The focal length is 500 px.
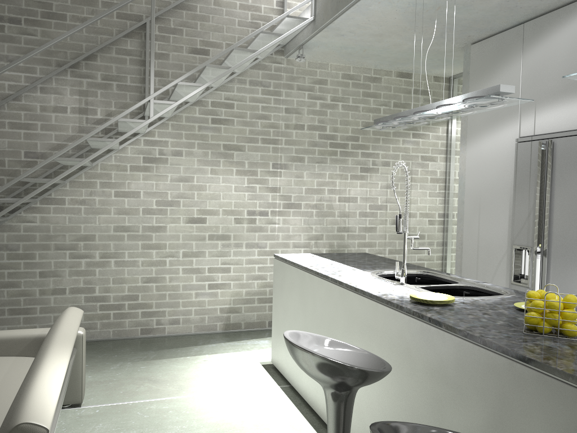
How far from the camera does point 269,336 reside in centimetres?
529

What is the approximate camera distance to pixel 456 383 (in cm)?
200

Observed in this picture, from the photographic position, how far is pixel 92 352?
182 inches

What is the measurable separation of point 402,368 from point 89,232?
142 inches

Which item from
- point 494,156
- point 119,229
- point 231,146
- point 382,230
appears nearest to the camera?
point 494,156

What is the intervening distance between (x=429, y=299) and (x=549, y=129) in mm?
2257

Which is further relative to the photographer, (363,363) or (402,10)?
(402,10)

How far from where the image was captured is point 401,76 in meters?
5.94

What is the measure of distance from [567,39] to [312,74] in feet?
8.50

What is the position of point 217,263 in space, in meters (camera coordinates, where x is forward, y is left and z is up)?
(5.33, 0.76, -0.50)

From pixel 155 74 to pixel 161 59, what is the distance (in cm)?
17

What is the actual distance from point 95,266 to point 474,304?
3754 mm

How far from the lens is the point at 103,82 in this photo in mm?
4885

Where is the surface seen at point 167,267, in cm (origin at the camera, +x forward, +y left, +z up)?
(517, 126, -53)

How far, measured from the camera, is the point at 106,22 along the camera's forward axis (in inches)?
192

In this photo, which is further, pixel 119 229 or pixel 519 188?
pixel 119 229

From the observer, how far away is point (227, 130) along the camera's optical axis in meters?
5.30

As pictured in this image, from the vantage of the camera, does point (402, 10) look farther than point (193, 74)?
No

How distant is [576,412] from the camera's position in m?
1.48

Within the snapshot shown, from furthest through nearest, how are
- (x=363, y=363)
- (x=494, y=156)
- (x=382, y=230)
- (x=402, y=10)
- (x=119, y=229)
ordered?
(x=382, y=230)
(x=119, y=229)
(x=494, y=156)
(x=402, y=10)
(x=363, y=363)

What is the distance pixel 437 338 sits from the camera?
212cm

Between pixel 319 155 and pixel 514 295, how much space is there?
3.26 metres

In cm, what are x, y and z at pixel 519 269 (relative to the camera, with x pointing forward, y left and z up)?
(421, -195, -45)
